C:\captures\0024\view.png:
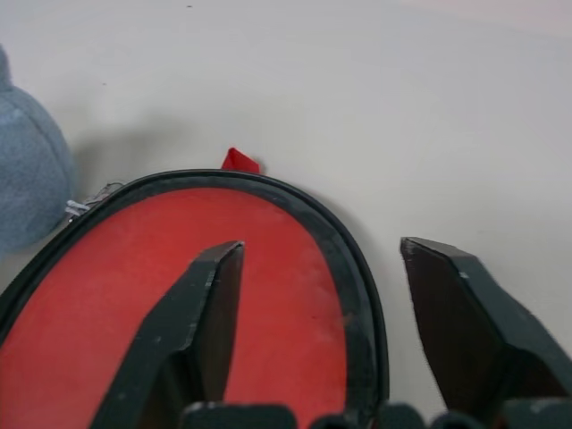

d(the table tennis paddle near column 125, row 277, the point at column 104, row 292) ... 12 mm
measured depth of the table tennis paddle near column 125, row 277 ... 173 mm
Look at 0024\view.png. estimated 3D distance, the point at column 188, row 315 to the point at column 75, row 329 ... 130 mm
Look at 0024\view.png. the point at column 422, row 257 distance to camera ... 91 mm
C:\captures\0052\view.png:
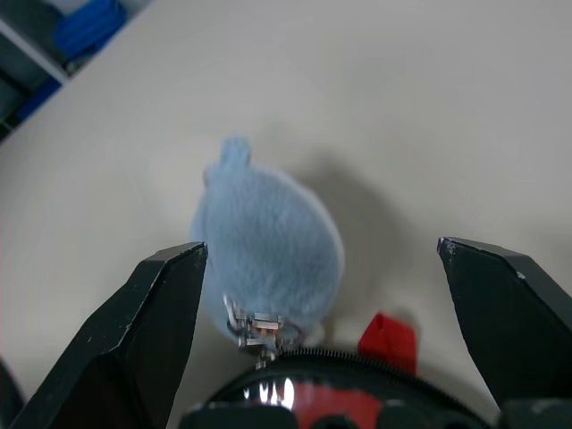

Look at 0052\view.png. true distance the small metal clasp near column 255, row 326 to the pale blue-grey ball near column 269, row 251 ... 30 mm
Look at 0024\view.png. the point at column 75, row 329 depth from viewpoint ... 163 mm
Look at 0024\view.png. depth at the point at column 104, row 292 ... 170 mm
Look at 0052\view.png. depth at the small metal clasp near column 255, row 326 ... 137 mm
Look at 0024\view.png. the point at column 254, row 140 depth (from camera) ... 212 mm
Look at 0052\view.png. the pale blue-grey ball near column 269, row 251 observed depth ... 137 mm
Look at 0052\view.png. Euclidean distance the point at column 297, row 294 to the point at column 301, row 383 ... 42 mm
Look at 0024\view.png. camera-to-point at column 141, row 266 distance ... 175 mm
